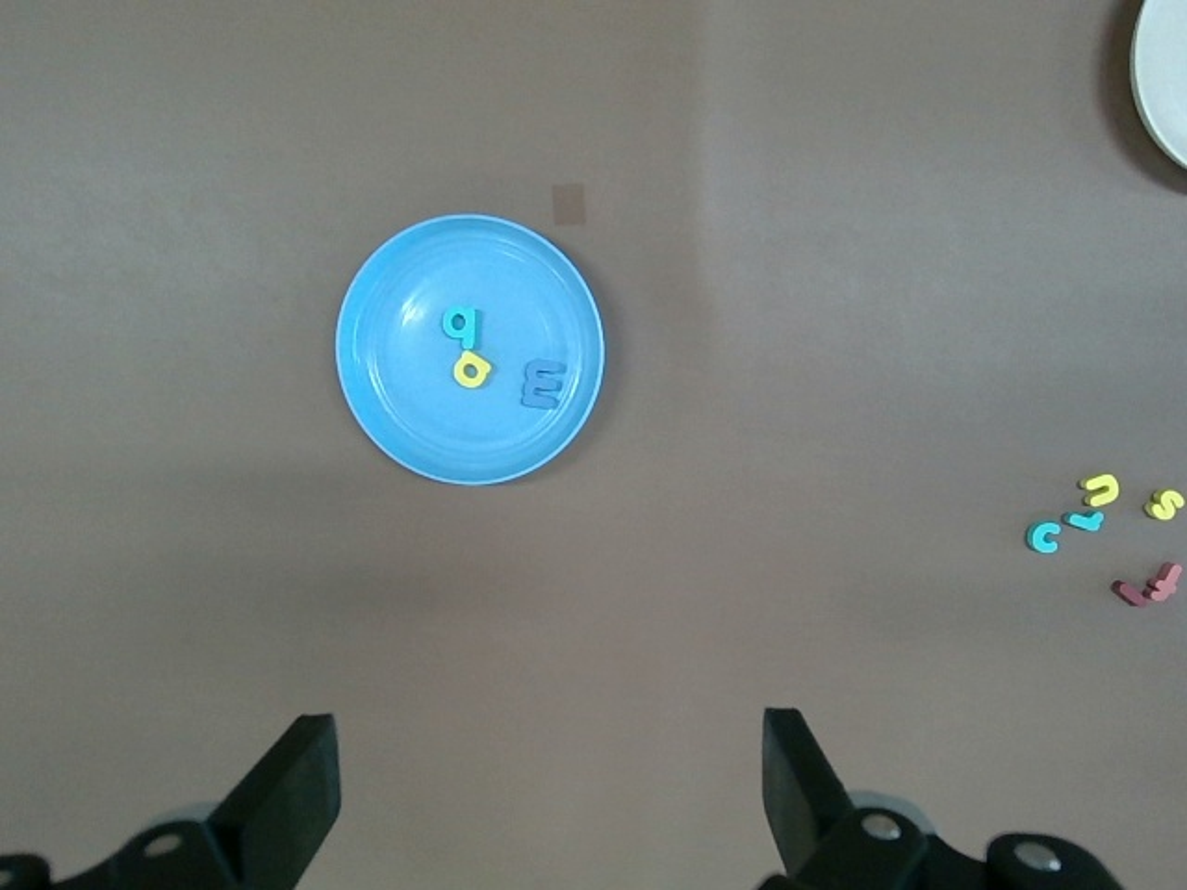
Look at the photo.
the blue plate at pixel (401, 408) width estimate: 20.1 cm.
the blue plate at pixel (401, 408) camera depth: 55.5 cm.
